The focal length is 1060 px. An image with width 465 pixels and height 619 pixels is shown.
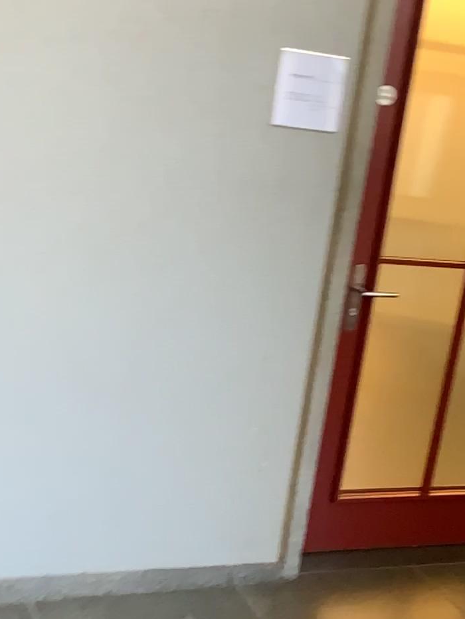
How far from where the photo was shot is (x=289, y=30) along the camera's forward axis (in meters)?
3.12

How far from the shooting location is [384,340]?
3.70 m

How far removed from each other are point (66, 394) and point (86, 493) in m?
0.33

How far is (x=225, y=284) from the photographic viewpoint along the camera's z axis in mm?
3239

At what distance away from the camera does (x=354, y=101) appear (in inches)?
127

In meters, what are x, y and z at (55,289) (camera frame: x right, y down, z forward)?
(-0.50, -0.05, 3.05)

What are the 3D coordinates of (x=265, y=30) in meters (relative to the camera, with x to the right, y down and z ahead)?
(0.09, -0.79, 3.09)

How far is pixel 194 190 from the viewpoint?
3.13 m

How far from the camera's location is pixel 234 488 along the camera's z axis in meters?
3.44

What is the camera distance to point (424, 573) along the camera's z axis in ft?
12.3

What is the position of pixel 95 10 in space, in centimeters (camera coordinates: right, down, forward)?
(-36, -79, 290)

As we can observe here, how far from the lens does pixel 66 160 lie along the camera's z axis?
2968 millimetres

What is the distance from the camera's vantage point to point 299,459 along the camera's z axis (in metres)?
3.49
